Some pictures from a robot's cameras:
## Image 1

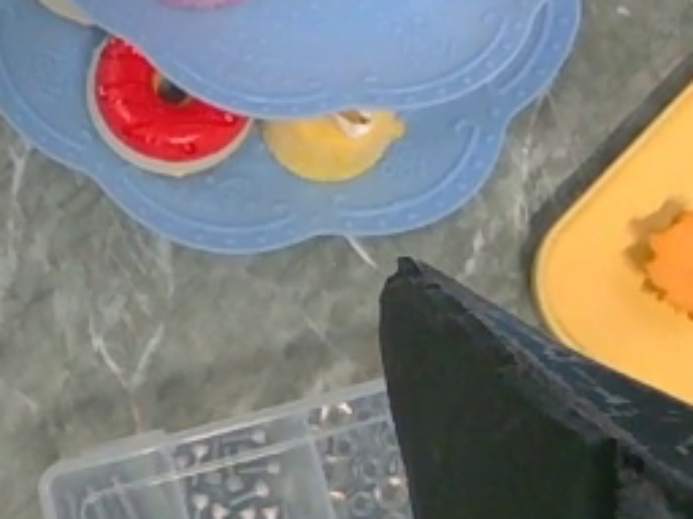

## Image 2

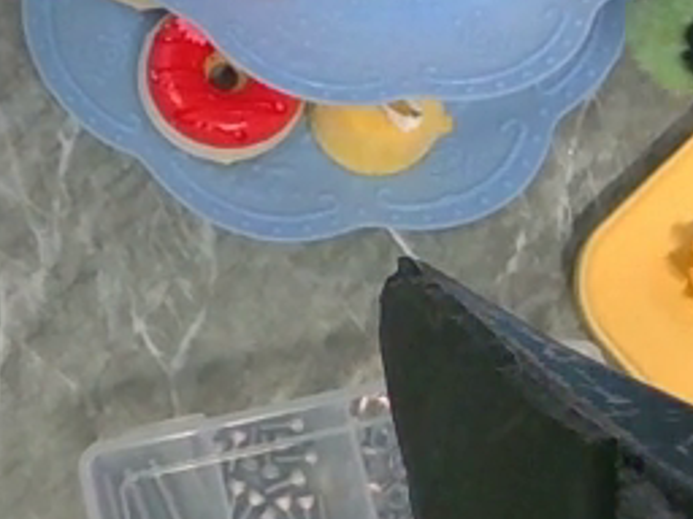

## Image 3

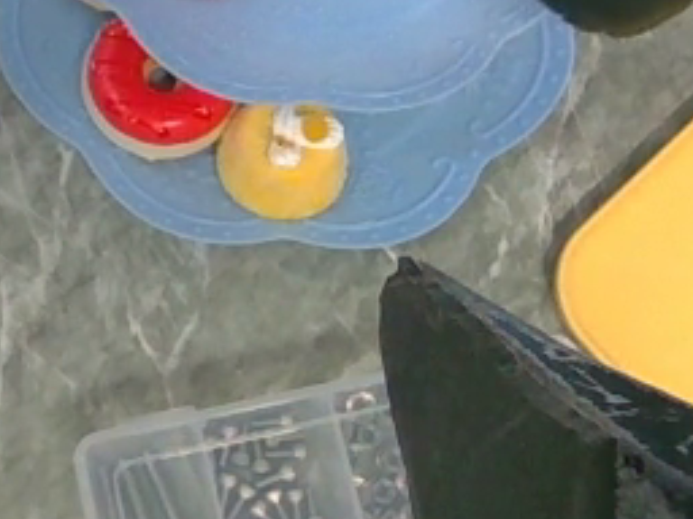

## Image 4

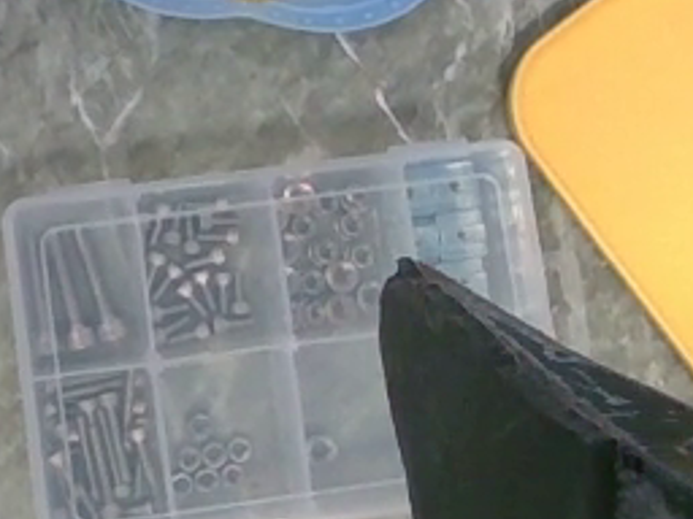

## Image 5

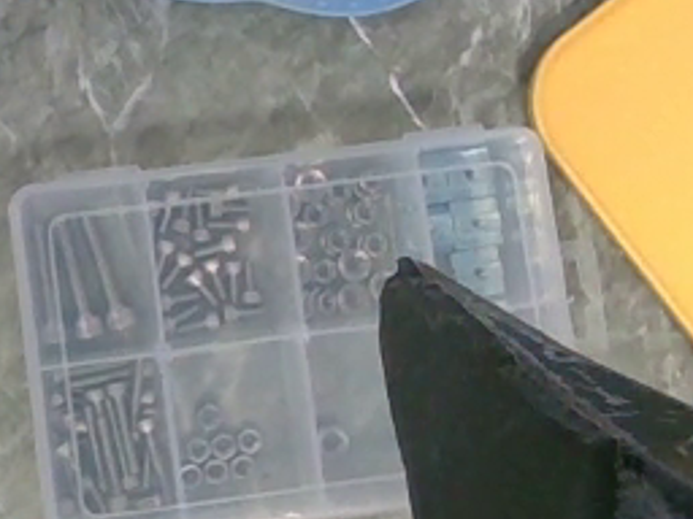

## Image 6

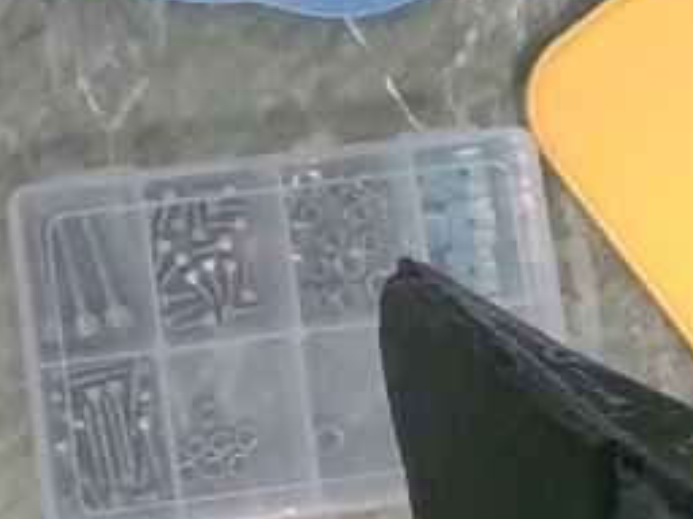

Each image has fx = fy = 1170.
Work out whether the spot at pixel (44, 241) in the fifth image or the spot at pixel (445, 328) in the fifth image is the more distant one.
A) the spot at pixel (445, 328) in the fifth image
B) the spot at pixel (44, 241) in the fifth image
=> B
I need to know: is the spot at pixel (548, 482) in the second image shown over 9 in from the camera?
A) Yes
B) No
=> B
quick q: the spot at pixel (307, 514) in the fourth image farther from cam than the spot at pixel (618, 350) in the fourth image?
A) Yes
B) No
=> B
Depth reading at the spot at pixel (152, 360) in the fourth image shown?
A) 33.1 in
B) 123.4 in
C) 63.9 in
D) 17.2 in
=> D
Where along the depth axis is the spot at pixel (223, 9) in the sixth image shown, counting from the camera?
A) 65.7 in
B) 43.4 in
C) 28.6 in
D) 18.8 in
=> D
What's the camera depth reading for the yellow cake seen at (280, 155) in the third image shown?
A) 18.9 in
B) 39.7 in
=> A
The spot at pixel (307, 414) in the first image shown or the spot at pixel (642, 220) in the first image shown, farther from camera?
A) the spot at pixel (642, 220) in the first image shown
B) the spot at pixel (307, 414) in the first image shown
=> A
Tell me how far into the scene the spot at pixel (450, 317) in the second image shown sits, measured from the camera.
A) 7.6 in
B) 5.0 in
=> B
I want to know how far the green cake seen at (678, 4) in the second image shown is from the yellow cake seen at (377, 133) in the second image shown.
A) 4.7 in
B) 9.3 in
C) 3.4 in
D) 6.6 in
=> A
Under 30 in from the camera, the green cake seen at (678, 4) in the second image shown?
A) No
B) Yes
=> B
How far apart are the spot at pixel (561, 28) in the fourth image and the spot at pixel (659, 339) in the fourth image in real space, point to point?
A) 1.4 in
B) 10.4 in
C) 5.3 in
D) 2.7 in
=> C
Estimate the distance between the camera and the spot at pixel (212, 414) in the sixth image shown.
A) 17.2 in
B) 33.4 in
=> A
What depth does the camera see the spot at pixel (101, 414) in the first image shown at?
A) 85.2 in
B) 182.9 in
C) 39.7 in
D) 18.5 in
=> D
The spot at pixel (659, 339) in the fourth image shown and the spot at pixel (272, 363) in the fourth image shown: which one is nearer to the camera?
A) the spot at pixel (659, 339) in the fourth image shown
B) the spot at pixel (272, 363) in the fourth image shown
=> B
